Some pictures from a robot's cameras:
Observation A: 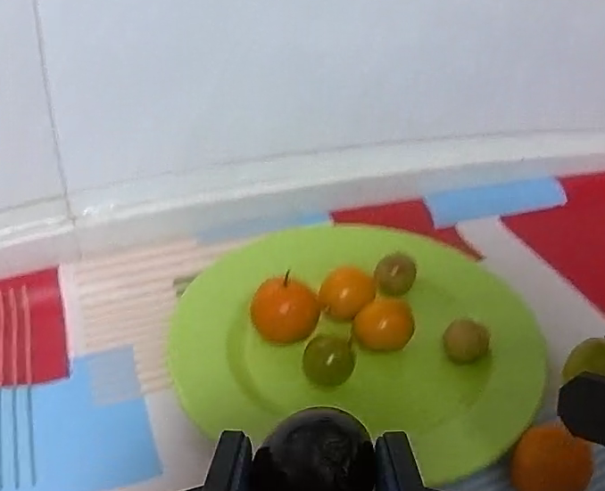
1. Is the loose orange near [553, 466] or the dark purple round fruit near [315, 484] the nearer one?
the dark purple round fruit
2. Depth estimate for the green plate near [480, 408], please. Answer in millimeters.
266 millimeters.
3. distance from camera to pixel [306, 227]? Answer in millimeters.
397 millimeters, roughly.
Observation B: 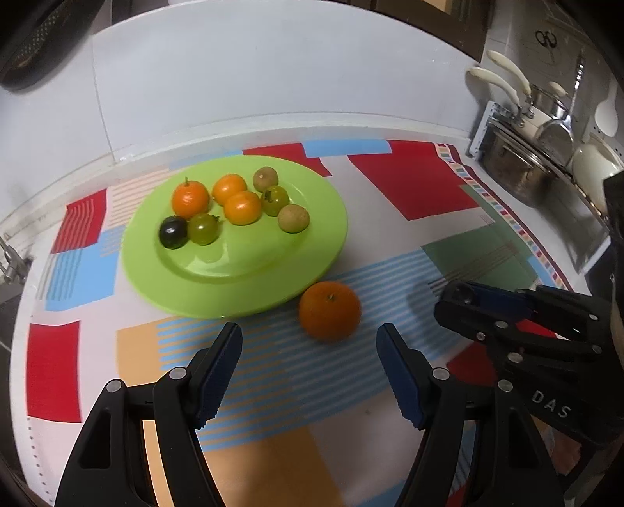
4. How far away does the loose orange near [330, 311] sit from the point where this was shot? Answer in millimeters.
Somewhere near 142 millimeters.
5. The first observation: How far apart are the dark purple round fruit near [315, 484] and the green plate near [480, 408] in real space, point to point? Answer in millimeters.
I'd say 192 millimeters.
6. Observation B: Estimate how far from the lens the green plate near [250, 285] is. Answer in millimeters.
Estimated at 168 millimeters.
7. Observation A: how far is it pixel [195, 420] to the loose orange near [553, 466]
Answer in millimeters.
I get 170 millimeters.
